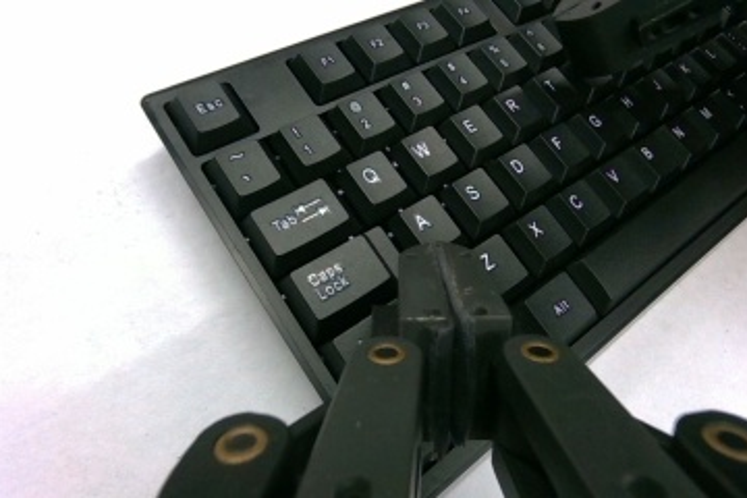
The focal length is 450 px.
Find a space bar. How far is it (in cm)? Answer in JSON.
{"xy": [631, 254], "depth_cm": 13.5}
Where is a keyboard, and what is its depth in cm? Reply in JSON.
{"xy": [422, 129], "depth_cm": 13.4}
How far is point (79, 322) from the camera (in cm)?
11.4
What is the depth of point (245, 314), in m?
0.123
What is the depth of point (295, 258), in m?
0.113
